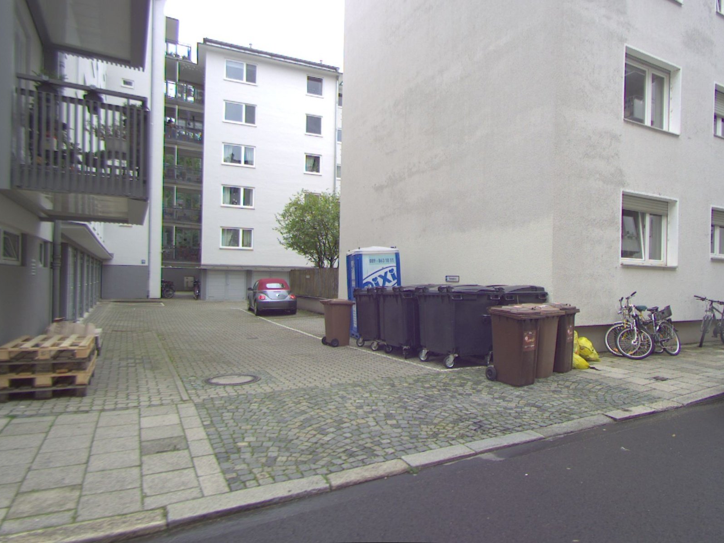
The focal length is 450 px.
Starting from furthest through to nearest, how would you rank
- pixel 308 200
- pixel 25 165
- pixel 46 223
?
pixel 308 200 → pixel 46 223 → pixel 25 165

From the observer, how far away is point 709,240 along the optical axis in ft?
35.2

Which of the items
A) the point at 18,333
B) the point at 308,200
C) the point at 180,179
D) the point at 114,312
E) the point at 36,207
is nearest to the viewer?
the point at 18,333

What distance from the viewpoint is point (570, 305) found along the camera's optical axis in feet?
26.4

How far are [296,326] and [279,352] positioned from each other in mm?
4698

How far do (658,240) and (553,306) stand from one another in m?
5.01

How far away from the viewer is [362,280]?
1122 cm

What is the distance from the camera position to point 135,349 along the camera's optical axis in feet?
28.4

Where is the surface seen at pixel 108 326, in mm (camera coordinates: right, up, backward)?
(-7273, -1521, -13291)

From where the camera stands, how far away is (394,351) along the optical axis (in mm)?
9095

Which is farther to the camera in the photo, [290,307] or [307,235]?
[307,235]

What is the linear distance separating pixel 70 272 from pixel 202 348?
7.11m

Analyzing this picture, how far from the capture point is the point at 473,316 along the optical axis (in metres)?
7.12

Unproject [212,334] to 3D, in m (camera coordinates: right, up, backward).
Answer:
(-4.07, -1.66, -12.49)

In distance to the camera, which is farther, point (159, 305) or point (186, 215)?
point (186, 215)

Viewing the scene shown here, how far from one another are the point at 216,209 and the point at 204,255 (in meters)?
3.16

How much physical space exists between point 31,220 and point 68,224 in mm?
1978

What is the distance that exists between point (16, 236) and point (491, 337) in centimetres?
712

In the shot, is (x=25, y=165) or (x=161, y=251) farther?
(x=161, y=251)

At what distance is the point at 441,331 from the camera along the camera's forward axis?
24.1ft

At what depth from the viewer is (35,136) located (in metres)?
5.85

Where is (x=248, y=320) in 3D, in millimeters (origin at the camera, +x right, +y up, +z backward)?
(-4029, -1692, -16219)

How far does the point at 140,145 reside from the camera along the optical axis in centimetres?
551
